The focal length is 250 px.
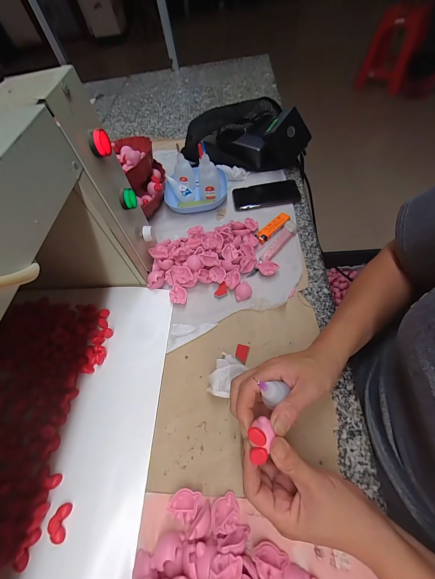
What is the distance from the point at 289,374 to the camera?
0.26m

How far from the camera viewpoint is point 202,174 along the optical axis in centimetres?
49.5

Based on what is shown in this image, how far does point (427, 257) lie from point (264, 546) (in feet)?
1.16

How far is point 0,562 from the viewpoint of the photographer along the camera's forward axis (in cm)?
24.8

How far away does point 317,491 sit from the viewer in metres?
0.21

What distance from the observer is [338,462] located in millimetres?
281

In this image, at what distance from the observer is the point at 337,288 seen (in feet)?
3.71

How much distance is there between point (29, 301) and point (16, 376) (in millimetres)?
136

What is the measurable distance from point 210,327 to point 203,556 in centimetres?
24.7

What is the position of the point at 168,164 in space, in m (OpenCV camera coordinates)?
(-0.136, -0.345, 0.680)

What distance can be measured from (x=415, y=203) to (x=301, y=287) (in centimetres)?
17.8

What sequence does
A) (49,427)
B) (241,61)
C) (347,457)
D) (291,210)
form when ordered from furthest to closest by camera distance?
(241,61) → (291,210) → (49,427) → (347,457)

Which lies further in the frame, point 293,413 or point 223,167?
point 223,167

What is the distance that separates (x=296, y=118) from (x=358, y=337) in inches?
17.74

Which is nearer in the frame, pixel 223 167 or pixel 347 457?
pixel 347 457

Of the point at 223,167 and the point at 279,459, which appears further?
the point at 223,167

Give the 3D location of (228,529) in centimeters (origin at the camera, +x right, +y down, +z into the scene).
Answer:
(1.1, 24.4, 25.1)

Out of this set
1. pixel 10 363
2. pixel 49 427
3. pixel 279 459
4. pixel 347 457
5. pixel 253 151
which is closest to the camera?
pixel 279 459

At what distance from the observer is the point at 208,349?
36.9cm

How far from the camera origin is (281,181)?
545 millimetres

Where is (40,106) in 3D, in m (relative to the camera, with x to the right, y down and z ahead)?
(-0.159, -0.165, 0.222)

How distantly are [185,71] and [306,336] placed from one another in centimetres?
125.8

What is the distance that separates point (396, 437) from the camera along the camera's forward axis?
27.0 cm
